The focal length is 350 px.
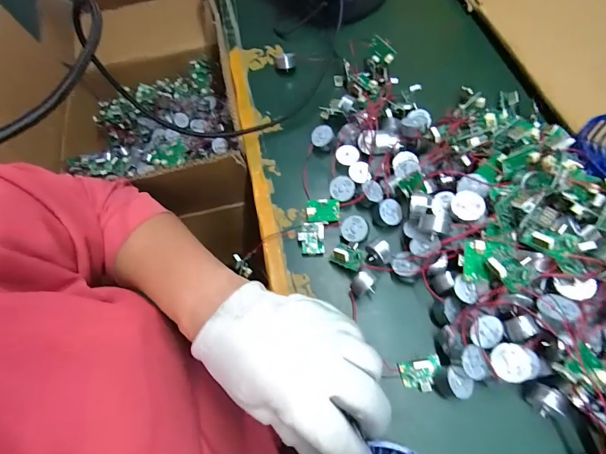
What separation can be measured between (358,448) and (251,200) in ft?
1.116

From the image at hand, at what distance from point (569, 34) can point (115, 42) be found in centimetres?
77.2

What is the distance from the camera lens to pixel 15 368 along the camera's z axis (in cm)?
16.8

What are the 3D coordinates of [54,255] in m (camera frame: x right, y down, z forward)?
(-0.157, 0.018, 0.220)

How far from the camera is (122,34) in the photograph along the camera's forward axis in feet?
2.114

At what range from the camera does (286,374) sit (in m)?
0.188

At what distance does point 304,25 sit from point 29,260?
0.404m

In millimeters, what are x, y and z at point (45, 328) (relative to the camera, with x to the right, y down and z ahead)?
(-137, 54, 186)

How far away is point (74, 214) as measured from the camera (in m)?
0.253

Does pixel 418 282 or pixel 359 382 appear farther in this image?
pixel 418 282

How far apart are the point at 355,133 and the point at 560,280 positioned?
0.213m

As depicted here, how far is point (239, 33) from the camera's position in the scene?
0.482 meters

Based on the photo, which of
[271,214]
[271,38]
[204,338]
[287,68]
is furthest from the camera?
[271,38]

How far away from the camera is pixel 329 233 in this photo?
330mm

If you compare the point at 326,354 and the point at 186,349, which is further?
the point at 186,349

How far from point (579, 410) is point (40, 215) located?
38.4cm

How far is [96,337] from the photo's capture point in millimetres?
204

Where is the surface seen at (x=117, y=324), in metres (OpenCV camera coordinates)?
(-0.115, 0.061, 0.217)

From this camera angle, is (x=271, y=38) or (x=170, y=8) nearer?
(x=271, y=38)

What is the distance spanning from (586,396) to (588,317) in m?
0.053

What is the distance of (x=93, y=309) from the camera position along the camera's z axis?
0.684 ft

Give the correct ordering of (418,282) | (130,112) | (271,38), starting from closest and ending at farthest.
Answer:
(418,282)
(271,38)
(130,112)

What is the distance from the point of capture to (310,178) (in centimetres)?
36.6
